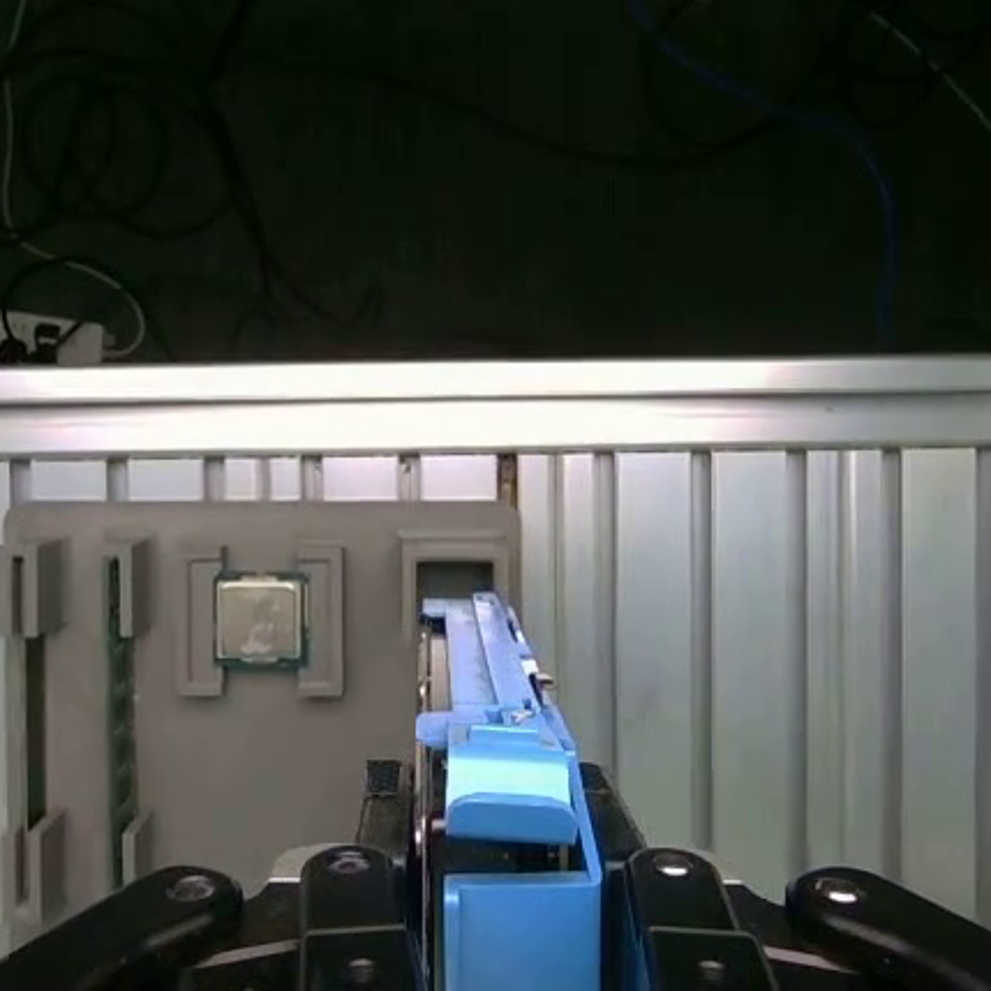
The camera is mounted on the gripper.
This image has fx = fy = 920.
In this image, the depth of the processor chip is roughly 0.354 m.
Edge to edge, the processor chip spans 0.036 m.
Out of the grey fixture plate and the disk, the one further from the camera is the grey fixture plate.
